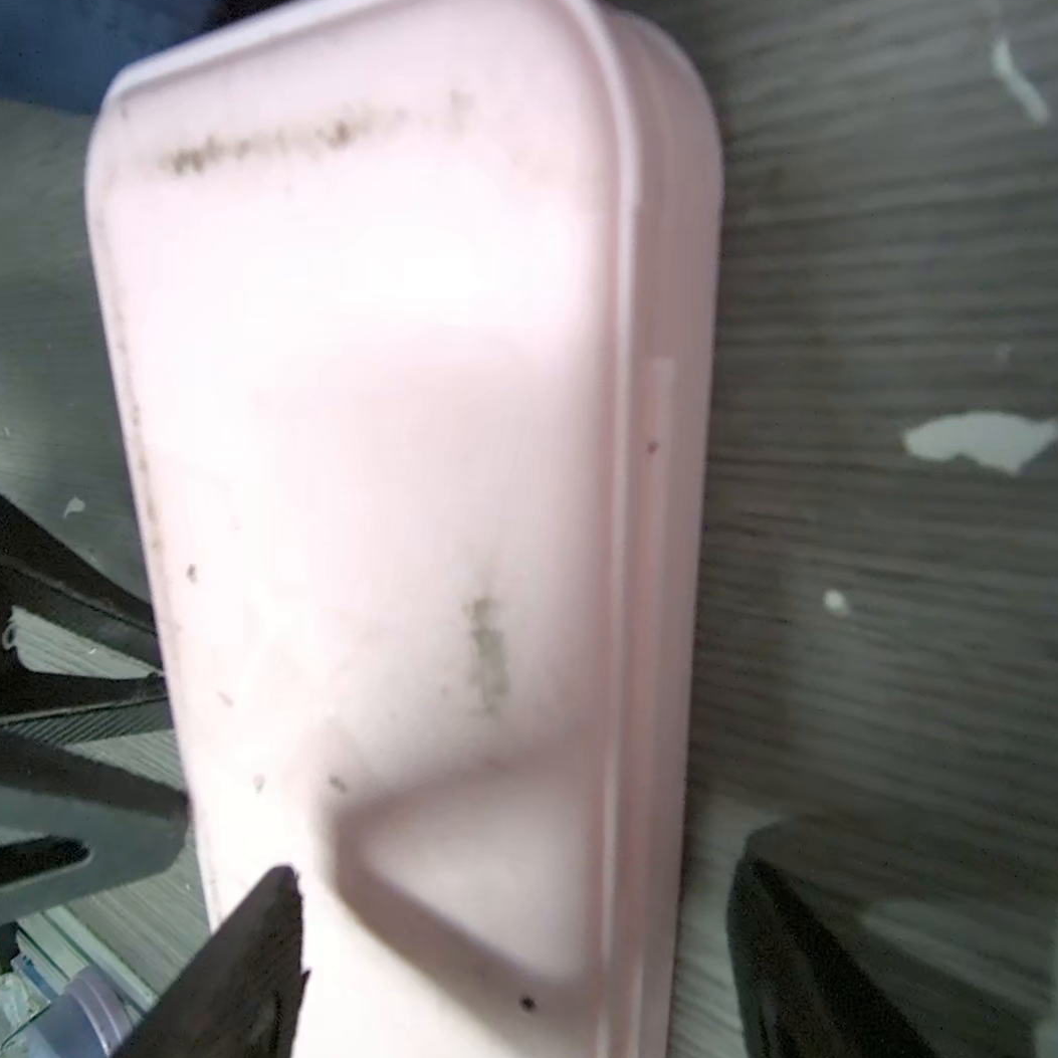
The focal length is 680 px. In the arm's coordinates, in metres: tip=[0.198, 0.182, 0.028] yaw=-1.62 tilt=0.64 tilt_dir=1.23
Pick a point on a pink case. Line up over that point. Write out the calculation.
Pink case: at (407, 183)
Where the gripper would land: (542, 896)
Offset right in the image ≈ -0.009 m
Offset up in the image ≈ 0.086 m
Image right, in the arm's axes = (cos(yaw), sin(yaw)) = (cos(-1.62), sin(-1.62)) = (-0.049, -0.999)
Image up, in the arm's axes = (-sin(yaw), cos(yaw)) = (0.999, -0.049)
Move = offset right * image right + offset up * image up = -0.009 * (-0.049, -0.999) + 0.086 * (0.999, -0.049) = (0.086, 0.005) m
Target = tip + move = (0.198, 0.182) + (0.086, 0.005) = (0.284, 0.187) m
Distance to move = sqrt(0.086^2 + 0.005^2) = 0.086 m
Lined up to begin with (within 0.02 m)? 0.086 >= 0.02, so no
